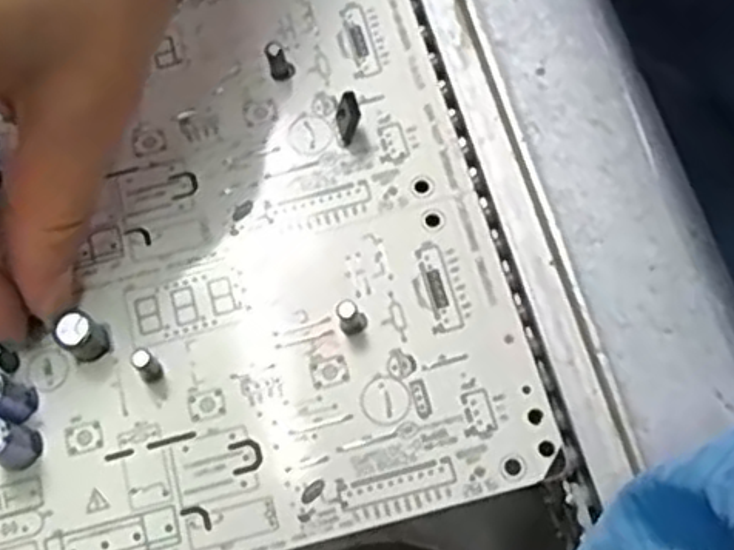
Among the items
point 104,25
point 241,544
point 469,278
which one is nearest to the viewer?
point 104,25

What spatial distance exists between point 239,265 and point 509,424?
80mm

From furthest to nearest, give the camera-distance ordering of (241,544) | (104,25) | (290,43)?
1. (290,43)
2. (241,544)
3. (104,25)

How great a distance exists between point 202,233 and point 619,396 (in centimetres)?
11.3

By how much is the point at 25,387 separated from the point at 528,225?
134mm

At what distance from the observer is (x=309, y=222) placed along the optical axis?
0.245 metres

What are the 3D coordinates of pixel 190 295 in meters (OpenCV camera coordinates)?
(-0.046, 0.005, 0.239)

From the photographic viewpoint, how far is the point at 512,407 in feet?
0.745

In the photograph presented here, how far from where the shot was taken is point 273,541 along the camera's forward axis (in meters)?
0.217

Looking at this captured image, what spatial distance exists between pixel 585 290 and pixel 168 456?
0.109 m

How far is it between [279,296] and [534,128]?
0.078 meters

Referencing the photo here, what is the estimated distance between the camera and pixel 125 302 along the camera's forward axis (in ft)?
0.782

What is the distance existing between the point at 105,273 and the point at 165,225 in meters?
0.020

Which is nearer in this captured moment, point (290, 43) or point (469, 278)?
point (469, 278)

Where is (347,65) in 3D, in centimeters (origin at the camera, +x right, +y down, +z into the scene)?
(-0.6, -5.9, 26.1)

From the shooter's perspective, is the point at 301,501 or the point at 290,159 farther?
the point at 290,159

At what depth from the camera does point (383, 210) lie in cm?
24.7

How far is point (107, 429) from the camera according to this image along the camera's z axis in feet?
0.746

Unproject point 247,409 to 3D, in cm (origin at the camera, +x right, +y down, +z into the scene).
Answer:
(-3.0, 3.3, 22.8)

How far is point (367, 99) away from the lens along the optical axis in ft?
0.845

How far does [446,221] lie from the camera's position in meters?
0.244

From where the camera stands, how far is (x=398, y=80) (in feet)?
0.850
